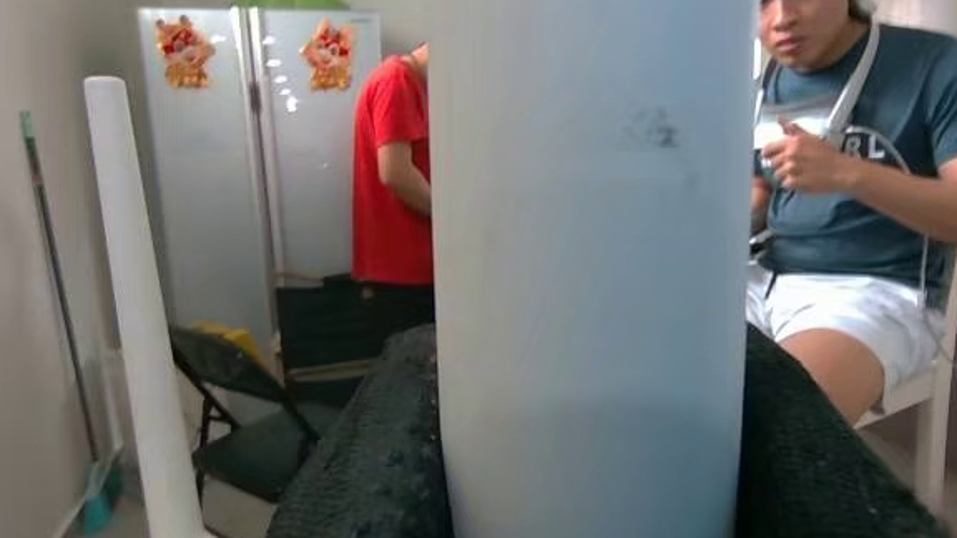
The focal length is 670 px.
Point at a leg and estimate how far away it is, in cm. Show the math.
Pixel: (593, 299)
Edge pixels: (437, 280), (743, 280)
Apparent size = 743 - 437 = 306 px
Actual size ~ 2.9 cm
Distance from the camera = focal length * actual size / apparent size = 670 * 2.9 / 306 = 6.3 cm
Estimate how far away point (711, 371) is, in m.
0.063
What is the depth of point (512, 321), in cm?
6.1
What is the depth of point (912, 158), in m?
1.060
